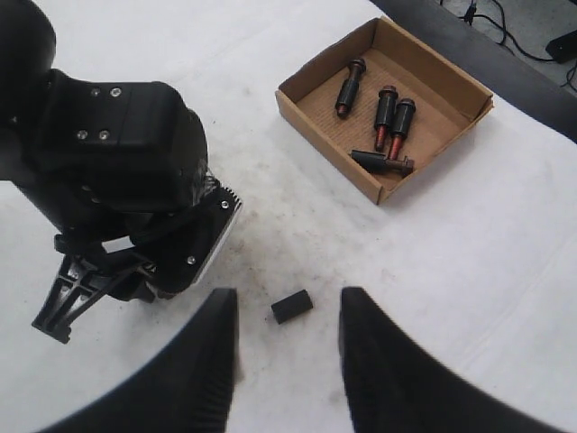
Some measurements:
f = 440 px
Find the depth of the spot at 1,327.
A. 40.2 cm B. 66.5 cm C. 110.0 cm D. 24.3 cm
A
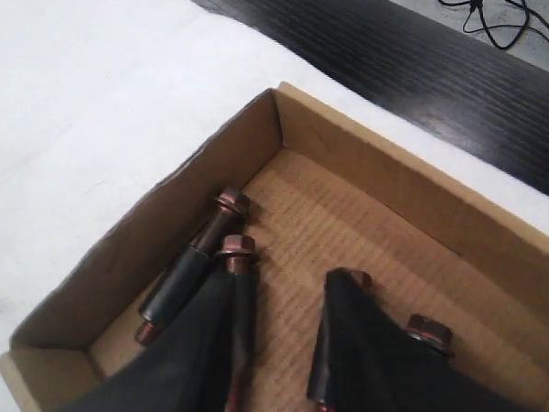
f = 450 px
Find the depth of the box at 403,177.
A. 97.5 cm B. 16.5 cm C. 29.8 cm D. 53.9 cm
B
